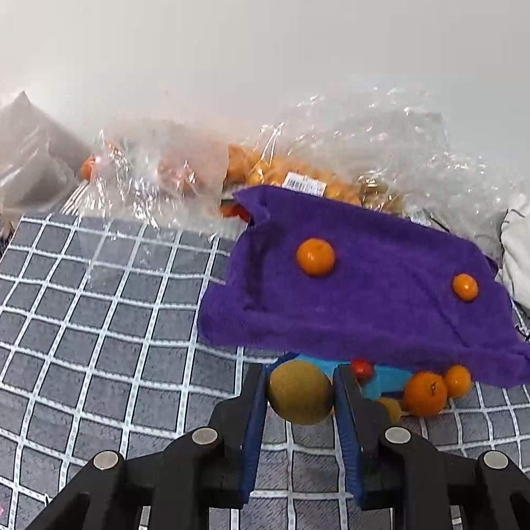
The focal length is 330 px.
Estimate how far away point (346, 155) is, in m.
0.466
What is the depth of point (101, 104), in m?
0.414
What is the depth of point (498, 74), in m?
0.388
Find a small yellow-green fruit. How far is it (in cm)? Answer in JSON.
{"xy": [299, 387], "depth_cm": 11.0}
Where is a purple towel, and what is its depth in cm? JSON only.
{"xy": [388, 306], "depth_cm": 35.7}
